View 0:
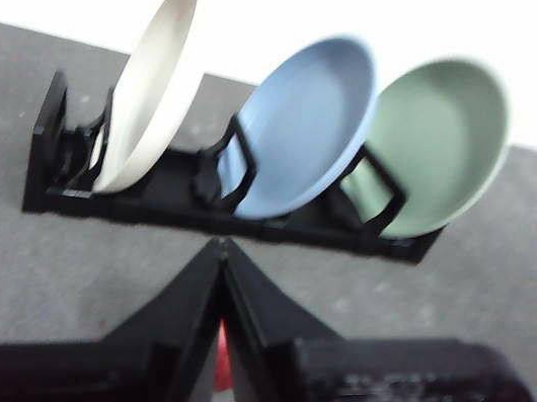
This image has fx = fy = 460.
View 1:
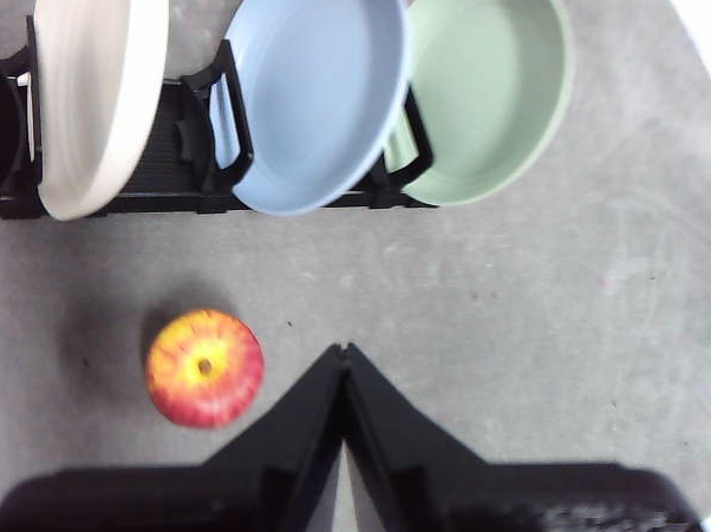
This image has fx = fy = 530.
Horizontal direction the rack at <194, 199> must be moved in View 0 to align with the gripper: right.
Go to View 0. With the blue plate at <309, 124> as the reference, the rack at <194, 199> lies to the left in the picture.
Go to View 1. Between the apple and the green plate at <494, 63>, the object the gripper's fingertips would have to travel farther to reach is the green plate.
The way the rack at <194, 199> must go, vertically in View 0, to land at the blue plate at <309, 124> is up.
